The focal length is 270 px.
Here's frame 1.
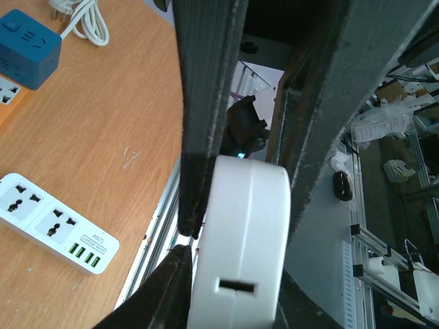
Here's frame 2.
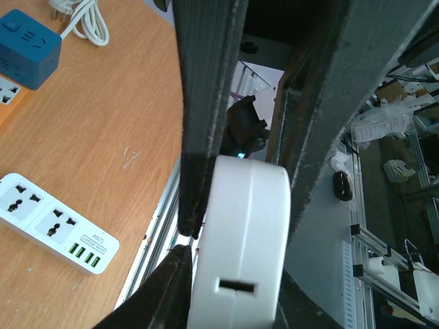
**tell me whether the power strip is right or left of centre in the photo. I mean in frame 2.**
left

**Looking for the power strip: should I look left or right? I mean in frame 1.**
left

